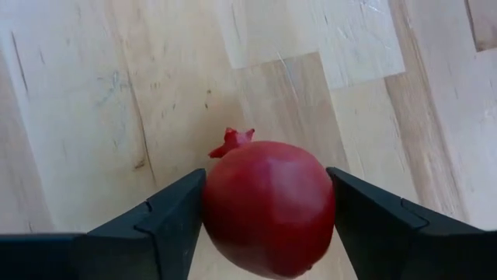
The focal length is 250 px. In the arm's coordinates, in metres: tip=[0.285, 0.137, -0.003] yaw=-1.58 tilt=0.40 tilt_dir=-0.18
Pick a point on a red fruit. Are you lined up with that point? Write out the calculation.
Red fruit: at (268, 198)
Spot straight below the gripper: (270, 181)
Error right in the image ≈ -0.006 m
Error up in the image ≈ -0.001 m
Image right, in the arm's axes = (cos(yaw), sin(yaw)) = (cos(-1.58), sin(-1.58)) = (-0.009, -1.000)
Image up, in the arm's axes = (-sin(yaw), cos(yaw)) = (1.000, -0.009)
Move = error right × image right + error up × image up = -0.006 × (-0.009, -1.000) + (-0.001) × (1.000, -0.009) = (-0.001, 0.006) m
Target = tip + move = (0.285, 0.137) + (-0.001, 0.006) = (0.284, 0.143) m
Distance to move = √((-0.001)² + 0.006²) = 0.006 m
Lined up (within 0.02 m)? 0.006 < 0.02, so yes
